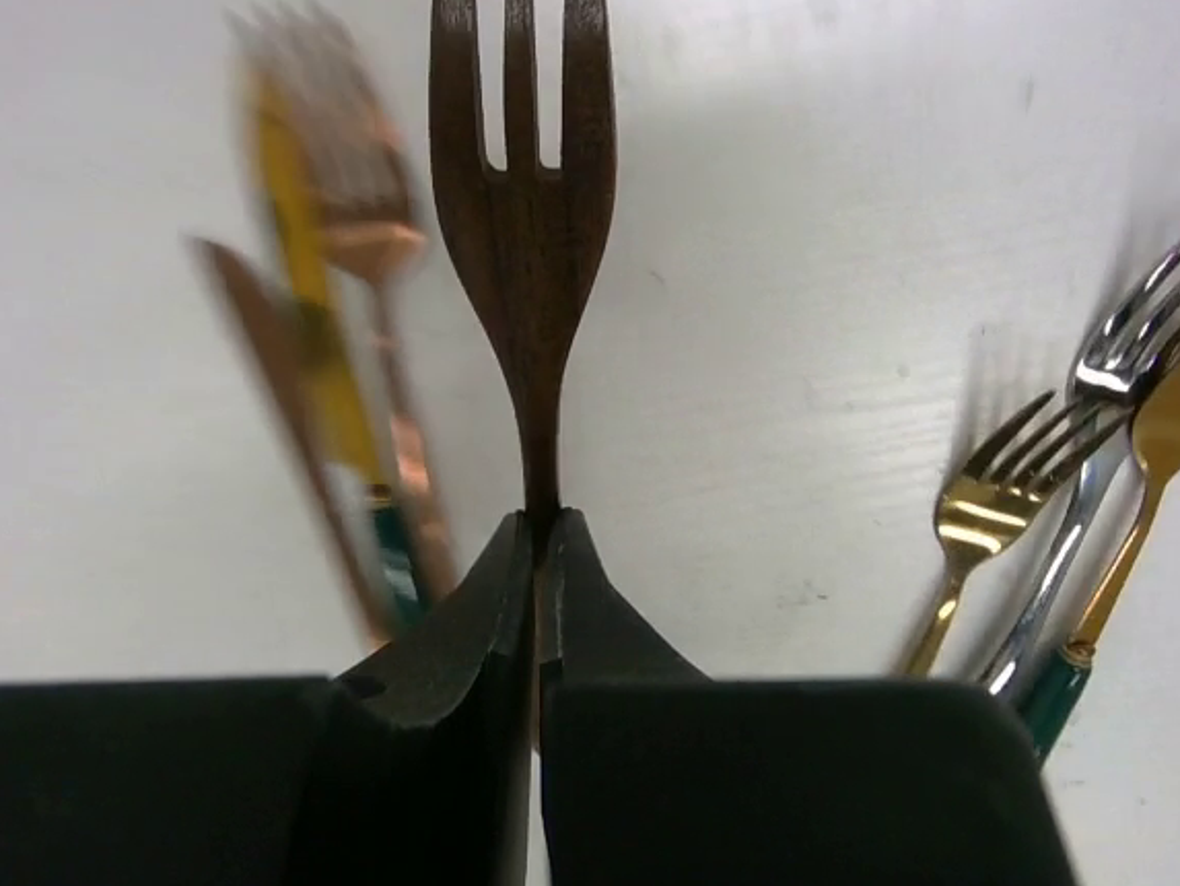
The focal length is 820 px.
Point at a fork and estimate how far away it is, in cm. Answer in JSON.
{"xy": [999, 491], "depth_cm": 20.5}
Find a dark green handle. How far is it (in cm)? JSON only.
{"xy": [1055, 691], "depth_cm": 21.9}
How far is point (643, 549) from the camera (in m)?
0.23
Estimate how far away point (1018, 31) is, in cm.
17.0
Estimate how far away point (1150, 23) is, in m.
0.17
